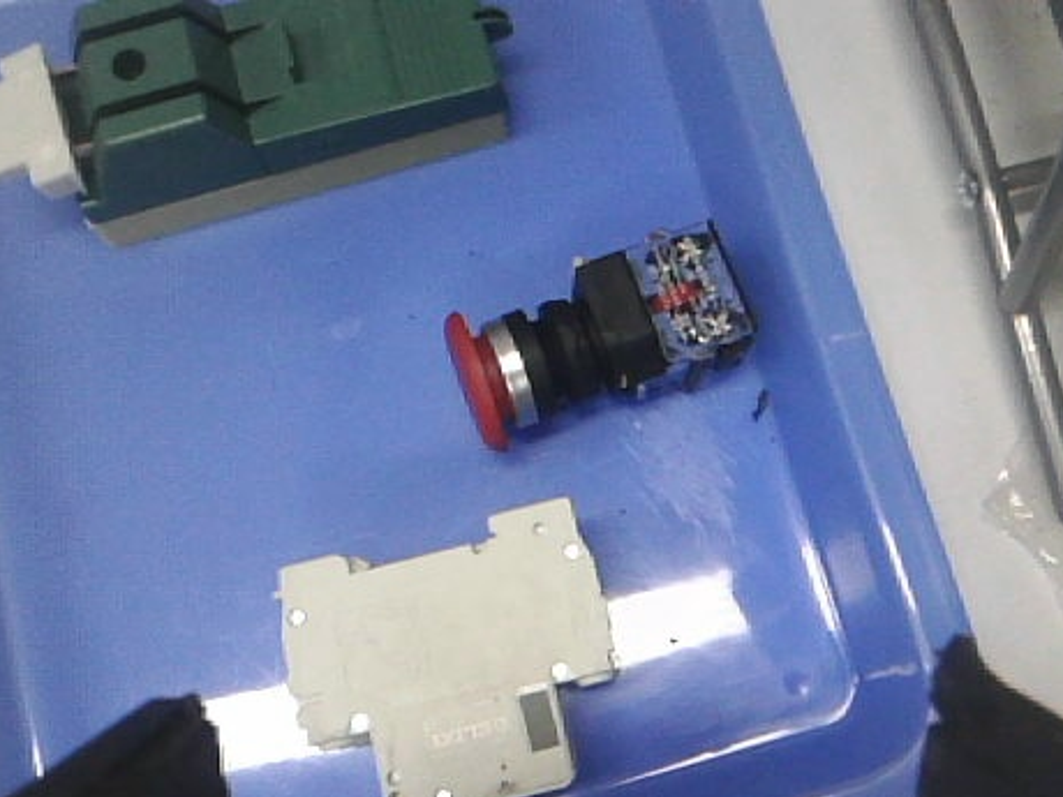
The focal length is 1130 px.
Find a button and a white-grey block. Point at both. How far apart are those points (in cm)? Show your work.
Button: pixel (595, 336), depth ≈ 29.2 cm
White-grey block: pixel (444, 659), depth ≈ 27.0 cm
Offset across the image ≈ 8.8 cm
Depth offset = 29.2 − 27.0 = 2.2 cm
Total distance = √(offset across the image² + depth offset²) = √(8.8² + 2.2²) = 9.1 cm
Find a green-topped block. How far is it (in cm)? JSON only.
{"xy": [273, 105], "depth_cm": 30.4}
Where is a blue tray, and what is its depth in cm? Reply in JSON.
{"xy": [19, 532], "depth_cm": 31.5}
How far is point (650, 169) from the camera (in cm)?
33.0
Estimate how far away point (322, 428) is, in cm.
31.9
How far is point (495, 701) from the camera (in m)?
0.268
